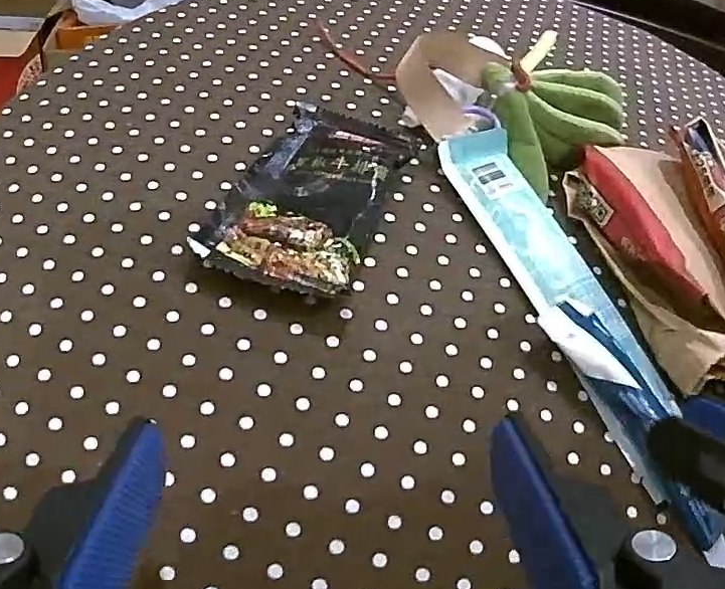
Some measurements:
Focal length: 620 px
true distance the dark snack packet at (299, 208) to pixel (171, 143) - 6 centimeters
true distance pixel (305, 291) to pixel (121, 454) - 10 centimeters
true distance pixel (225, 122) to pixel (196, 151) - 2 centimeters
true distance pixel (124, 179) to pixel (473, 51) - 15 centimeters
distance from camera to the dark snack packet at (299, 208) - 21 centimeters
depth to pixel (124, 179) - 21 centimeters
